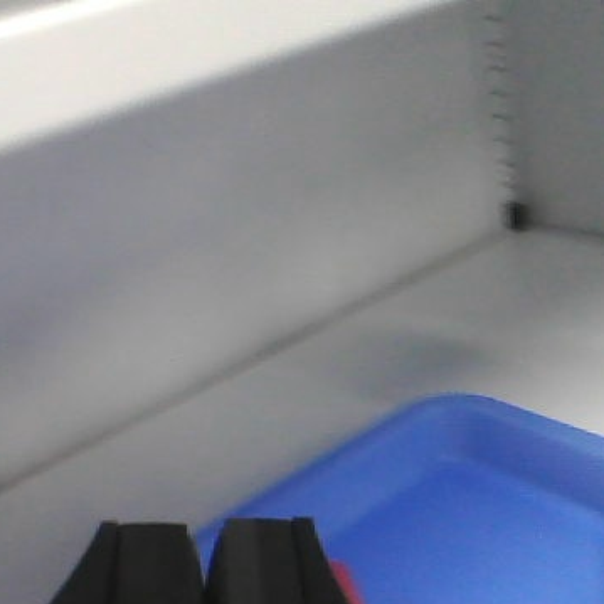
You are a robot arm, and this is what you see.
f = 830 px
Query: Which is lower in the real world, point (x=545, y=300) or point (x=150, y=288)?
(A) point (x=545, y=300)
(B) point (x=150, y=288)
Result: A
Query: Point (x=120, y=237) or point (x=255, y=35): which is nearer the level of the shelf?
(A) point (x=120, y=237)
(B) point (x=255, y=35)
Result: A
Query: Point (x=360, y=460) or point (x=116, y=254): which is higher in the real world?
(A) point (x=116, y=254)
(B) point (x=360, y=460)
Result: A
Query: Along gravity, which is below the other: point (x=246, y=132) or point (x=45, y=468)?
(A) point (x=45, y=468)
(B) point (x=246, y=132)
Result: A
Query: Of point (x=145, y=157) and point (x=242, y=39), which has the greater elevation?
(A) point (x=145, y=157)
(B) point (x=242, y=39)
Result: B
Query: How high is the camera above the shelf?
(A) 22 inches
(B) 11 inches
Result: B
